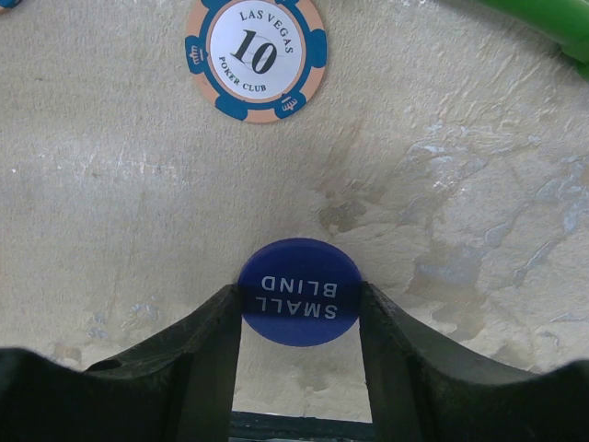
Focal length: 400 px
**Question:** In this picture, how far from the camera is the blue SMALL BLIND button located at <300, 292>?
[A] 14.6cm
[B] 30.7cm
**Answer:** A

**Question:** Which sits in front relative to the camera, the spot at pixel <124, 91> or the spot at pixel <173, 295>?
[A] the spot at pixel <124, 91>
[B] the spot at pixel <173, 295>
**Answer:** A

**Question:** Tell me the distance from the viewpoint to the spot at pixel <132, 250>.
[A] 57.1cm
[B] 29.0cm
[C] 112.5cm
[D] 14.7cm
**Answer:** D

